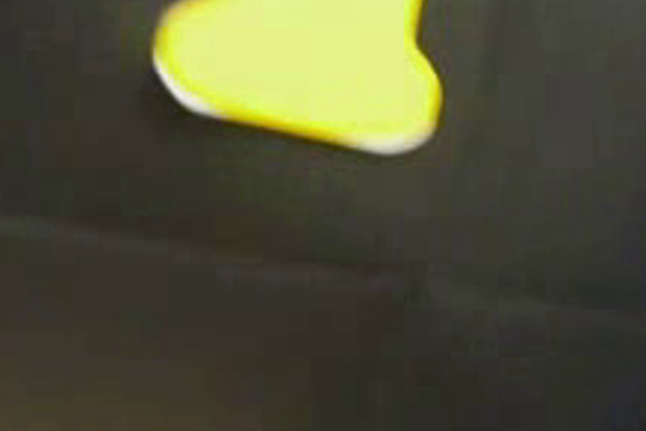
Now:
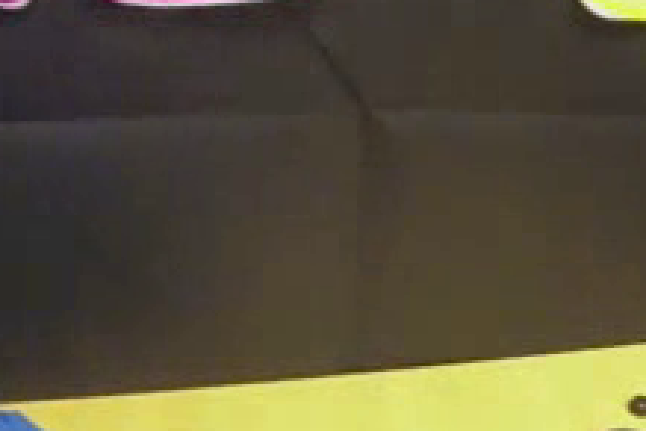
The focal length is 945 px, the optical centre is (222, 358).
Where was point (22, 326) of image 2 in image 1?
out of view
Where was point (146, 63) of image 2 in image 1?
out of view
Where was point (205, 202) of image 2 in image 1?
out of view
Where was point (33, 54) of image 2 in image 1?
out of view
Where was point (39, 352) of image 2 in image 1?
out of view
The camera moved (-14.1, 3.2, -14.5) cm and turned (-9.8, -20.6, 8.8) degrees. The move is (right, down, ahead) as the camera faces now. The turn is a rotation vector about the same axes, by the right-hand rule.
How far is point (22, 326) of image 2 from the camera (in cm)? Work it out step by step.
Same point in image 1: out of view, so can't triangulate
Depth ≈ 67.9 cm
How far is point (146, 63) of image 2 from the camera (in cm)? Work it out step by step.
Same point in image 1: out of view, so can't triangulate
Depth ≈ 55.8 cm
